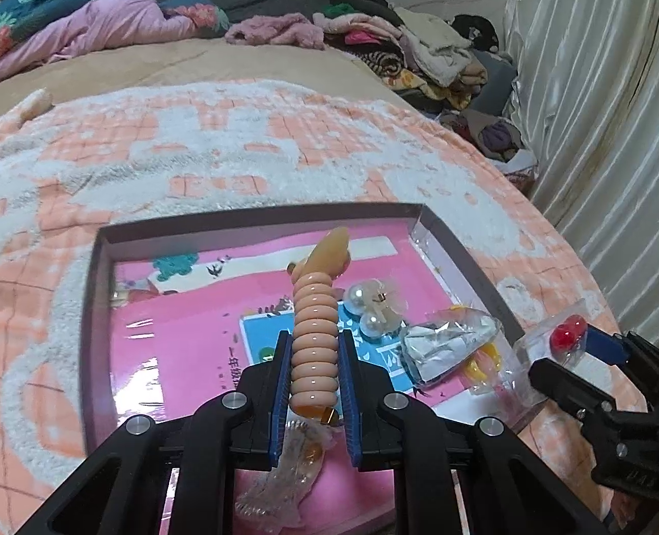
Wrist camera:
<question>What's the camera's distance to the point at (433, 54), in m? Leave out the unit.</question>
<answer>1.272</answer>
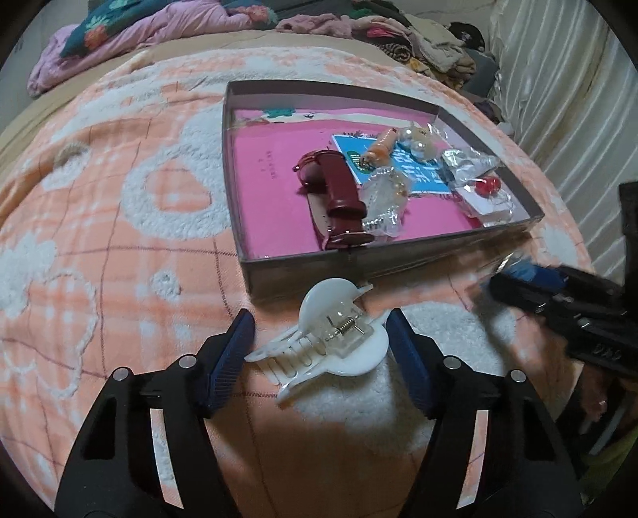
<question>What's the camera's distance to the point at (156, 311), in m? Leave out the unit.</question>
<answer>0.104</answer>
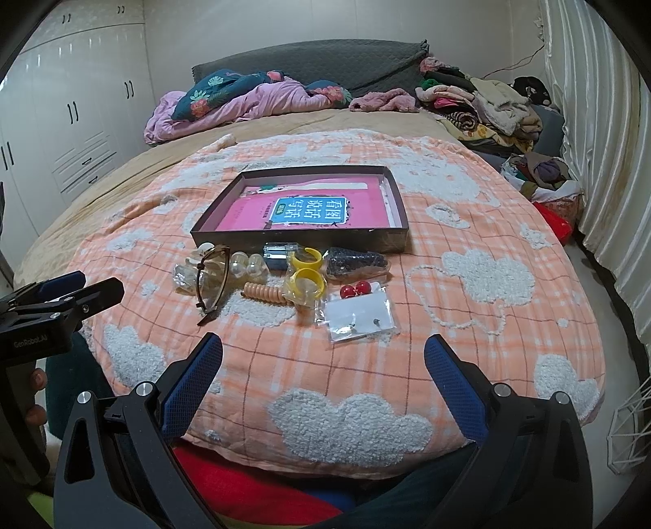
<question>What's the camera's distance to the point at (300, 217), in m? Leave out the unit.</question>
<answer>0.391</answer>
